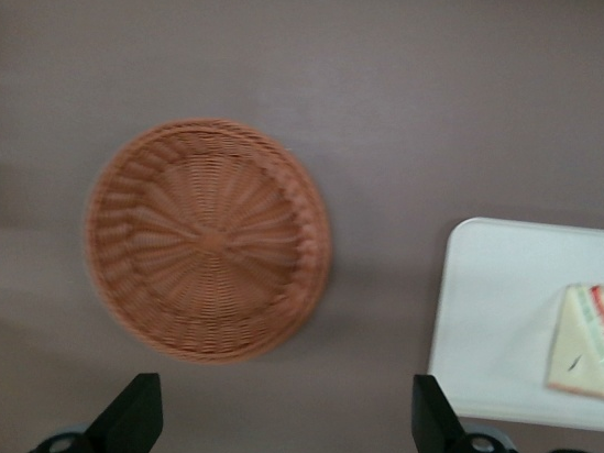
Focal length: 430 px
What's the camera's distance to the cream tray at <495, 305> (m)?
0.541 meters.
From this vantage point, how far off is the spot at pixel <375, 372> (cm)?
56.5 centimeters.
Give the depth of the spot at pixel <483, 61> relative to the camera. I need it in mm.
514 millimeters.
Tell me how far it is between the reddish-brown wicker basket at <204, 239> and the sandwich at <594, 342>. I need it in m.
0.527 meters.
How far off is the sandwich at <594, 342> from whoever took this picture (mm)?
535 millimeters.
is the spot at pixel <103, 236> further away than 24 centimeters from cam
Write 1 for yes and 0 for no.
1
